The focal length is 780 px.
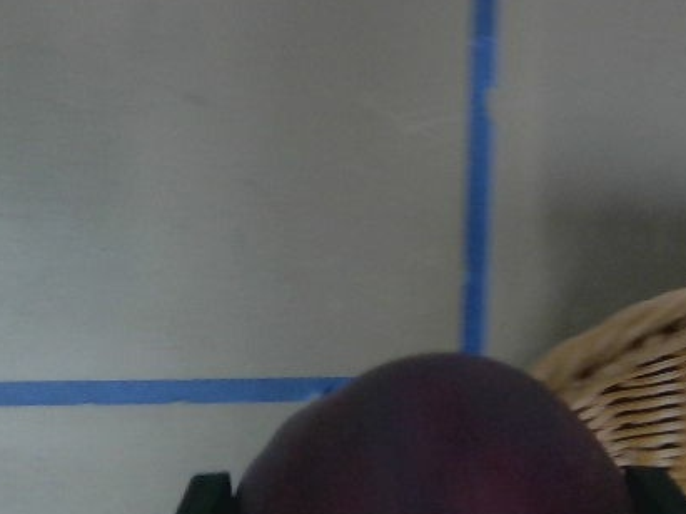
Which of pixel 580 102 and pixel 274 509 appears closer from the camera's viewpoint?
pixel 274 509

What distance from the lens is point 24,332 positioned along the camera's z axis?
0.31 metres

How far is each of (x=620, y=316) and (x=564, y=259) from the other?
0.06 meters

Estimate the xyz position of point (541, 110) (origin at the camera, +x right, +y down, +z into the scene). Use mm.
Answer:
(76, -56, 293)

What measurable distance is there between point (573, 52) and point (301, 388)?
0.17 m

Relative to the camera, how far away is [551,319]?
0.31m

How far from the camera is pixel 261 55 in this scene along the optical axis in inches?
11.31

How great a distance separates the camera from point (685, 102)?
29.3 centimetres

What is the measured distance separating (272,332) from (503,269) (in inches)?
3.69

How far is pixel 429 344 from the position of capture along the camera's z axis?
0.31 meters

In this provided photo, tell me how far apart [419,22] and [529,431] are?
188 mm

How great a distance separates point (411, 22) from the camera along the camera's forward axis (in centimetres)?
28.6

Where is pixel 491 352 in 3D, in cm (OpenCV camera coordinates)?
(5.9, 3.8, 31.0)

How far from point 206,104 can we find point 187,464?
0.14m

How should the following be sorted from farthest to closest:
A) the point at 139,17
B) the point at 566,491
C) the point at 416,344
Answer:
the point at 416,344 → the point at 139,17 → the point at 566,491

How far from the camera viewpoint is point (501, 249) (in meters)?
0.30

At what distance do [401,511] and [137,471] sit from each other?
0.21 m

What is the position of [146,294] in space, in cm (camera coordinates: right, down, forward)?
(-7.6, 1.4, 30.3)

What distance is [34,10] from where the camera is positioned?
283 mm

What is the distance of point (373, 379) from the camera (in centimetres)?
15.8

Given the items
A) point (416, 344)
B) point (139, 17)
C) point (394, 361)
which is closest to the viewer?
point (394, 361)

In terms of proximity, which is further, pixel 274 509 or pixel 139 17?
pixel 139 17
